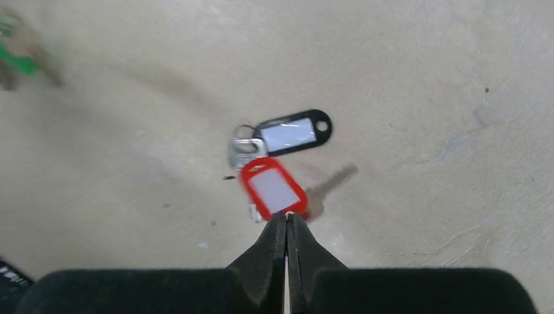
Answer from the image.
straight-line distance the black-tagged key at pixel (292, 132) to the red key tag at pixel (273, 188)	0.038 m
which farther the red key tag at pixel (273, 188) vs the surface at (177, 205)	the surface at (177, 205)
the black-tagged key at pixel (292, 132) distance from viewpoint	0.219 m
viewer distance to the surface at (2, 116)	0.253 m
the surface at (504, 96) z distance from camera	0.198 m
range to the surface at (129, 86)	0.234 m
